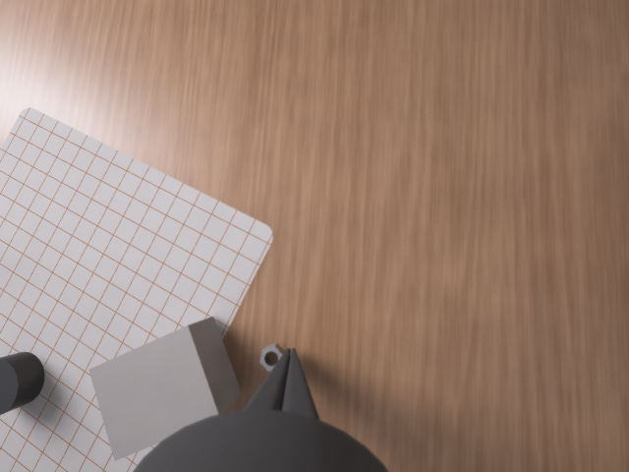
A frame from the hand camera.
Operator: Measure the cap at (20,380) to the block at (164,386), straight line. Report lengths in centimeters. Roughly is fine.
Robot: 11 centimeters
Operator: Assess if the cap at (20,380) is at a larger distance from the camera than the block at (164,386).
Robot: Yes
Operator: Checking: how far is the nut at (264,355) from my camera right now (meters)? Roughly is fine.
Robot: 0.16 meters
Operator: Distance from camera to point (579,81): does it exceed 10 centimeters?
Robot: Yes
